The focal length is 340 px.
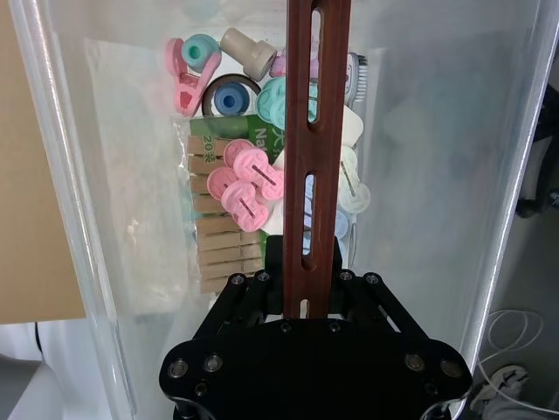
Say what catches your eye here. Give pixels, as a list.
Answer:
- single wooden handle [315, 131]

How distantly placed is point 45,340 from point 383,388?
2.247ft

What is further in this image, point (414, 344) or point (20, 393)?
point (20, 393)

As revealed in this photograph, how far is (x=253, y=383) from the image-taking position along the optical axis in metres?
0.102

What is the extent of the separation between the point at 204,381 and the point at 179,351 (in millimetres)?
15

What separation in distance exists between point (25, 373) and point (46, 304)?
122 millimetres

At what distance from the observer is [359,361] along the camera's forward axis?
0.109 metres

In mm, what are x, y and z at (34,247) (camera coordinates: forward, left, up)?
(414, 297, -45)

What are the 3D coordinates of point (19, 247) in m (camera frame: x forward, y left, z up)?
(0.410, 0.312, -0.045)

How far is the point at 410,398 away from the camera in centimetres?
9.8

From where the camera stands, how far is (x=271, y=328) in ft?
0.398

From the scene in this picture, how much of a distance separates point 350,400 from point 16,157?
0.432 meters

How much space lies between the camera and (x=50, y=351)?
0.605 meters

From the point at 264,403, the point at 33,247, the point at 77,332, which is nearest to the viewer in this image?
the point at 264,403

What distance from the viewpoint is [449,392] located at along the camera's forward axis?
0.100 m

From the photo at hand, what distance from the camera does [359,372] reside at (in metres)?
0.106

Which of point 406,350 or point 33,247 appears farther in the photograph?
point 33,247

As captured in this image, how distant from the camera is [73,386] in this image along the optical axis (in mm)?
639
